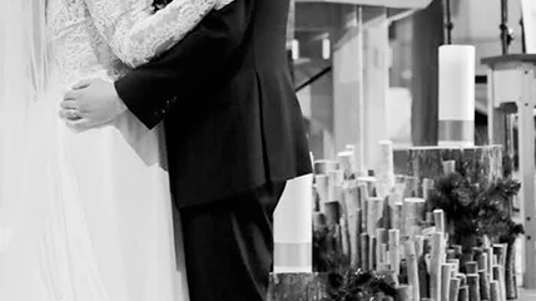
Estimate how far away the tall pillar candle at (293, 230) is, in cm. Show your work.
Endpoints: (294, 179), (294, 274)
Real span ≈ 24.4 cm
Apparent span = 274 − 179 = 95 px
Focal length ≈ 1410 px
Distance = focal length × real span / apparent span = 1410 × 24.4 / 95 = 362.1 cm
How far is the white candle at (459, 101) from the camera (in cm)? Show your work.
Endpoints: (456, 44), (456, 146)
Real span ≈ 33.4 cm
Apparent span = 146 − 44 = 102 px
Distance = focal length × real span / apparent span = 1410 × 33.4 / 102 = 461.7 cm
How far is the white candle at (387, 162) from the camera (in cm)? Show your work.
Endpoints: (387, 140), (387, 179)
Real span ≈ 11.9 cm
Apparent span = 179 − 140 = 39 px
Distance = focal length × real span / apparent span = 1410 × 11.9 / 39 = 430.2 cm
